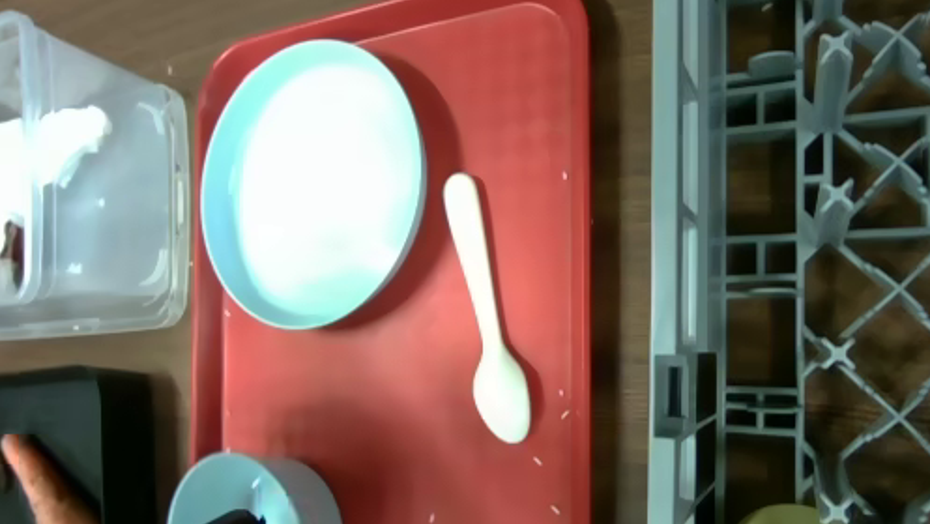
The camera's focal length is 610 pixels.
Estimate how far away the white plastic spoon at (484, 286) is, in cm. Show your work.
Real span ~ 15.4 cm
Edge pixels: (468, 177), (508, 442)
Span in pixels = sqrt((508 - 468)**2 + (442 - 177)**2) = 268 px
Depth = focal length * real span / span in pixels = 610 * 15.4 / 268 = 35.1 cm
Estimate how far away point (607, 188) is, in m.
0.33
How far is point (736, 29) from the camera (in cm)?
30.1
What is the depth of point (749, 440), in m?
0.29
